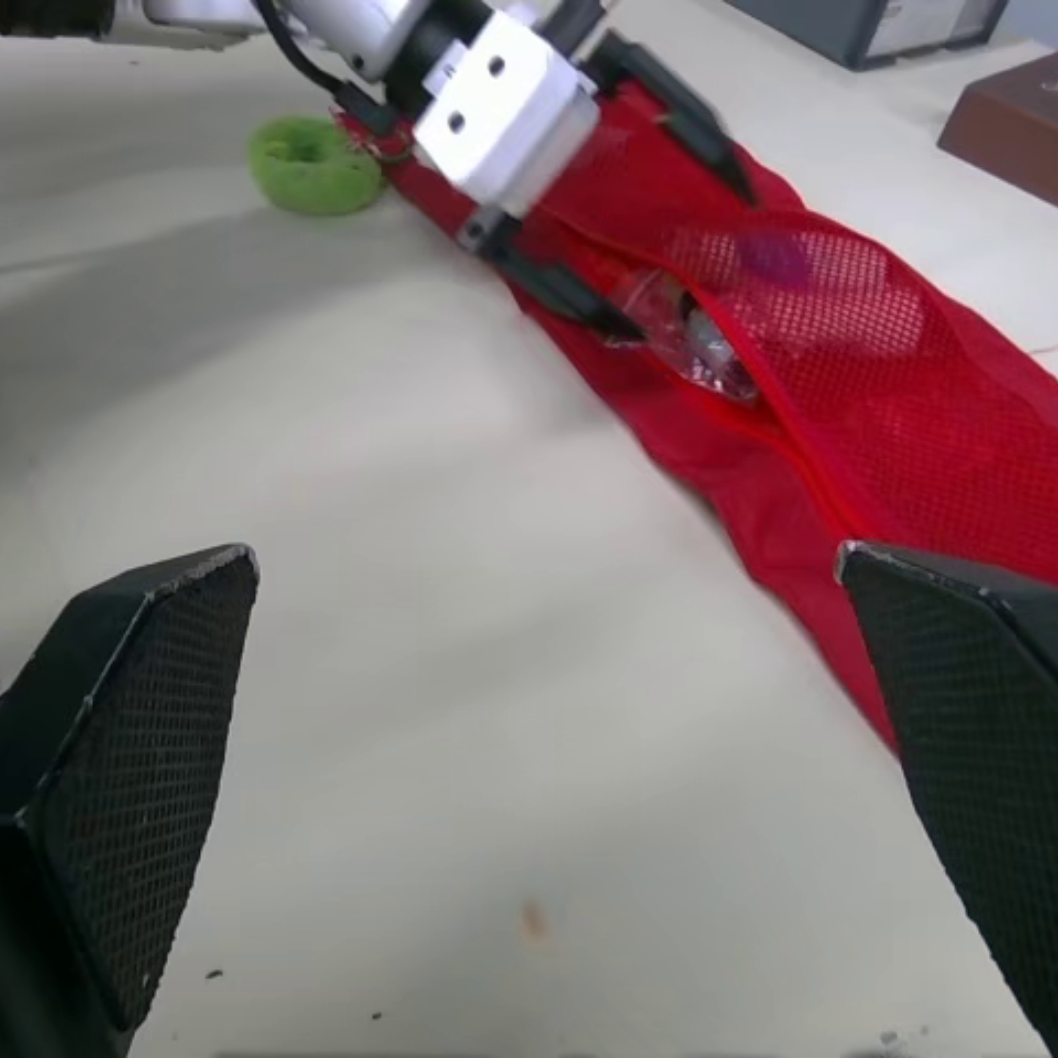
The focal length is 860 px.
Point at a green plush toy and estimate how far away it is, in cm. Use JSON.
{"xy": [307, 164], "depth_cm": 38.9}
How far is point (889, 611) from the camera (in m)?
0.09
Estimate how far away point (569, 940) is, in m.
0.21
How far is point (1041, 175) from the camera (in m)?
0.45
